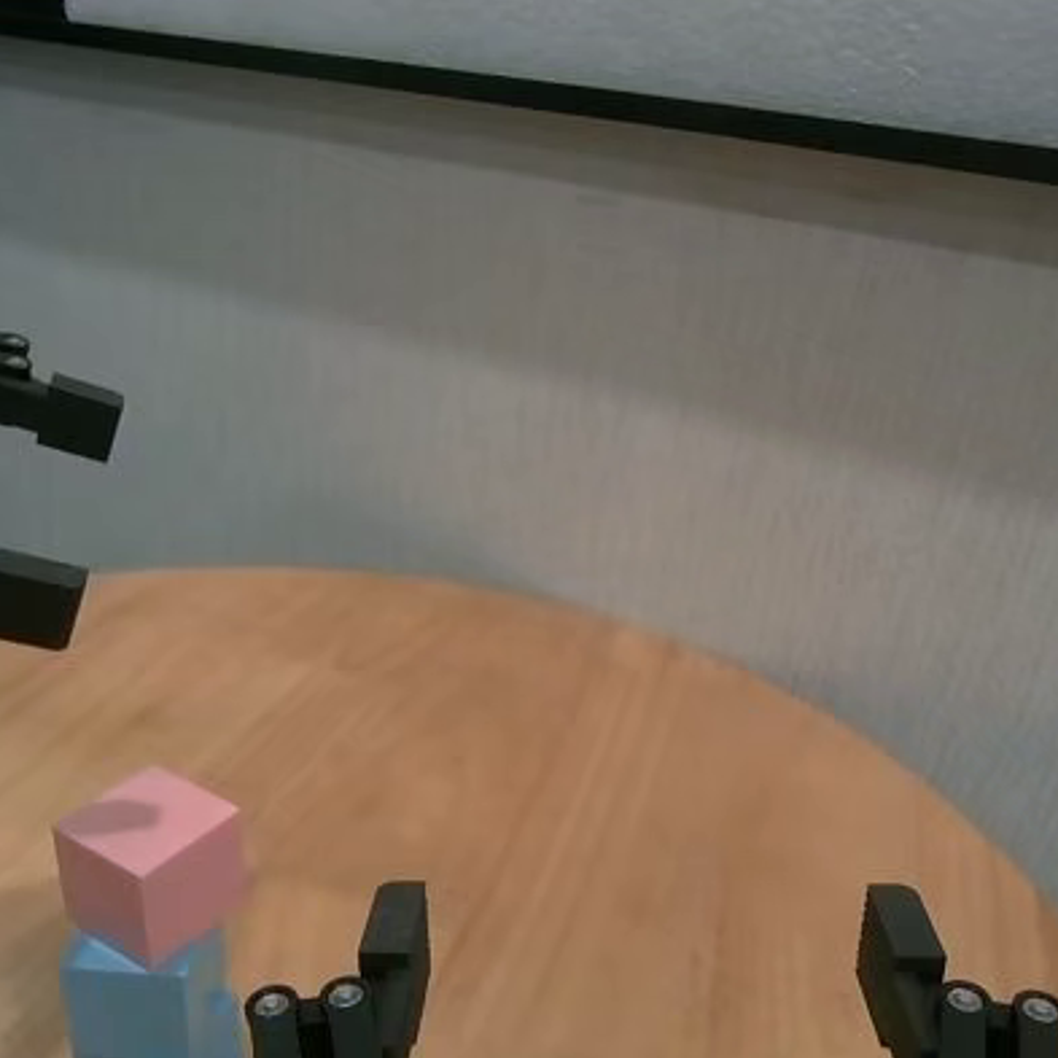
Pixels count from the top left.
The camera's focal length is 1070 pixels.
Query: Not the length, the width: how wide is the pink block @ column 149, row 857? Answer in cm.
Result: 4.5cm
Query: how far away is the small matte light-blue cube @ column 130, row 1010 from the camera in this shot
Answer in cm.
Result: 25.3cm
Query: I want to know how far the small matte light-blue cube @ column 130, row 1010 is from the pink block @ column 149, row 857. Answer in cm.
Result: 4.7cm
